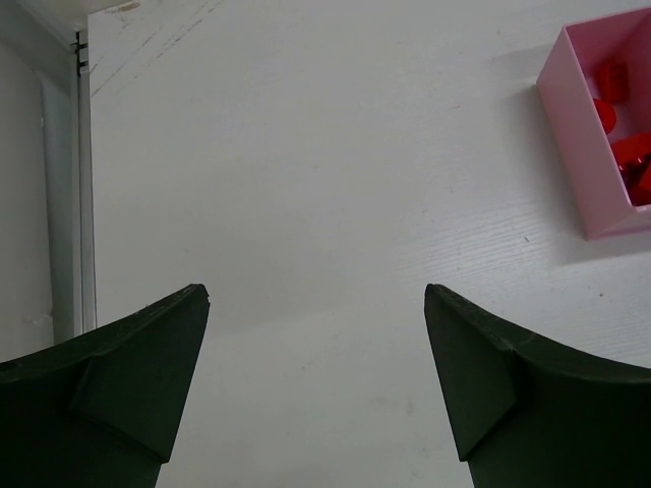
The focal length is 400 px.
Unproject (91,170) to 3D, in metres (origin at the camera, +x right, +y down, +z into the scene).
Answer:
(-0.276, -0.092, 0.459)

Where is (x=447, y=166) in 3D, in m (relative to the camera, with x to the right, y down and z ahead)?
(0.114, -0.080, 0.381)

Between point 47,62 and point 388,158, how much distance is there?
515mm

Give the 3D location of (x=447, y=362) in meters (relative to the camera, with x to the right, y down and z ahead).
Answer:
(0.036, 0.034, 0.121)

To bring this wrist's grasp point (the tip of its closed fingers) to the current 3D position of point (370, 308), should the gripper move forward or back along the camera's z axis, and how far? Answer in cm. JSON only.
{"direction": "forward", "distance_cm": 20.8}

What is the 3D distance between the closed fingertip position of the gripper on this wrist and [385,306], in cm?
21.7

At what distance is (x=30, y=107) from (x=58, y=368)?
61.1 cm

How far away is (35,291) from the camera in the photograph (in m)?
0.45

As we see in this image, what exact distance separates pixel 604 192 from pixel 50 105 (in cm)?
66.8

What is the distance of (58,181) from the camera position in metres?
0.51

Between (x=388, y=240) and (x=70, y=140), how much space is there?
1.476 feet

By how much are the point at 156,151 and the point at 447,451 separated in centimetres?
41.2

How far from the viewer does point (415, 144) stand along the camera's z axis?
39.2 centimetres

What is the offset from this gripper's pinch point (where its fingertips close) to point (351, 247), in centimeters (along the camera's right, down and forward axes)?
(2.7, -1.8, 22.5)

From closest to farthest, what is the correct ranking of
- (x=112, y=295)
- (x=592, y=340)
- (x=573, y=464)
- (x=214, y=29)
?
(x=573, y=464) < (x=592, y=340) < (x=112, y=295) < (x=214, y=29)

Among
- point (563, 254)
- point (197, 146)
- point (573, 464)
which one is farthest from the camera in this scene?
point (197, 146)

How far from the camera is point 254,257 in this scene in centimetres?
38.7

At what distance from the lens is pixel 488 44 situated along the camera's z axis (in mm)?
409

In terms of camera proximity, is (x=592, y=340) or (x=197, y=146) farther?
(x=197, y=146)

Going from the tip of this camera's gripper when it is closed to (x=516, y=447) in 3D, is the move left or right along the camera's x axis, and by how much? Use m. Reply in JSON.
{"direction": "right", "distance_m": 0.043}

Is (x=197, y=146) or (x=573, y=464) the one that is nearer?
(x=573, y=464)

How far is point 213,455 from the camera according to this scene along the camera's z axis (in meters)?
0.35

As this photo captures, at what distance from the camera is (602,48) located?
34.9cm

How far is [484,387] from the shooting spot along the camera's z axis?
0.09 meters

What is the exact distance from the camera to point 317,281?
37.1 cm

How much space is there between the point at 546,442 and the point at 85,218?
0.53m
